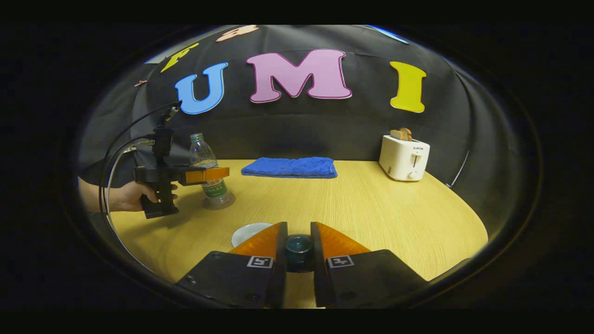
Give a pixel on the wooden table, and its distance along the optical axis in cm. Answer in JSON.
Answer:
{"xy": [371, 218], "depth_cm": 25.6}

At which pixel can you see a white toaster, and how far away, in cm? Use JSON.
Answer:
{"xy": [404, 156], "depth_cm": 32.7}

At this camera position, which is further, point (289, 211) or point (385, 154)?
point (385, 154)

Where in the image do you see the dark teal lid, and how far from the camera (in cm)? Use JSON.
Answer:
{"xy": [299, 248], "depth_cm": 10.4}

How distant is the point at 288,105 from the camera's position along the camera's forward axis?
0.443 m

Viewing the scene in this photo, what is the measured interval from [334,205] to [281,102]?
42.9 cm

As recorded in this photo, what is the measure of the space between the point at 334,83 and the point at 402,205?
1.574 feet

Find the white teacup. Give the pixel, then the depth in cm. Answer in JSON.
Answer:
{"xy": [248, 232], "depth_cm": 21.6}

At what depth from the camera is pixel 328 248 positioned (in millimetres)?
89

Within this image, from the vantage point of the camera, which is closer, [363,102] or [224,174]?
[224,174]

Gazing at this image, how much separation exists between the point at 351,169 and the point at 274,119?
366mm

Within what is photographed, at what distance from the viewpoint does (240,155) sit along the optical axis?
623 mm

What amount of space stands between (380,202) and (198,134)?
0.473 meters

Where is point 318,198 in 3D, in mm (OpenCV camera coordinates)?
(52, 57, 347)

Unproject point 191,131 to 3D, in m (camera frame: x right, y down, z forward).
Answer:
(-0.568, -0.288, 0.537)

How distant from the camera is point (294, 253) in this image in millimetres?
99

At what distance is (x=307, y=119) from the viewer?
477 mm

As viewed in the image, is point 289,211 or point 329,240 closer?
point 329,240

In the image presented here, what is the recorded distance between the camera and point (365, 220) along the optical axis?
25.2 centimetres

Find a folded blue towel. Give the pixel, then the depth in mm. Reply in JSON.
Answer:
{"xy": [290, 167], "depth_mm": 512}

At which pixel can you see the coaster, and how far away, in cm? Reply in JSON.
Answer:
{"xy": [224, 202], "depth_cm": 32.4}

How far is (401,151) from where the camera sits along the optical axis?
1.077 ft

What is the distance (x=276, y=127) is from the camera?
0.511 metres
